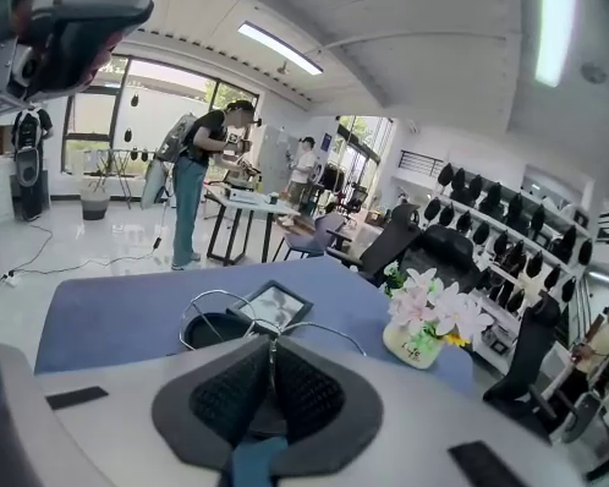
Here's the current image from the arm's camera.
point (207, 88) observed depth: 2.72 m
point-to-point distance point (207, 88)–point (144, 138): 1.58 m
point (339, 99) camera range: 3.35 m
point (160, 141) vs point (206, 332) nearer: point (206, 332)
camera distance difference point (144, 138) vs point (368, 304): 1.90 m
